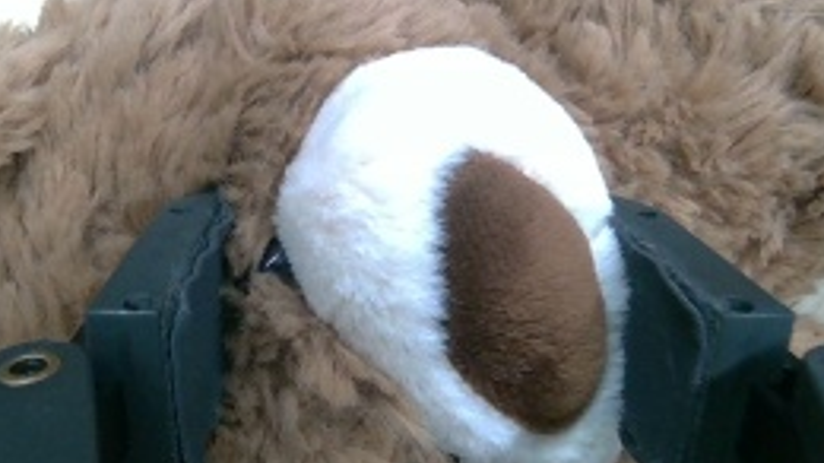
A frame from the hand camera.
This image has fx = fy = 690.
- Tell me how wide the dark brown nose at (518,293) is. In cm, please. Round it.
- 2 centimeters
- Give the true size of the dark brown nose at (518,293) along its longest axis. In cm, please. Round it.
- 3 centimeters
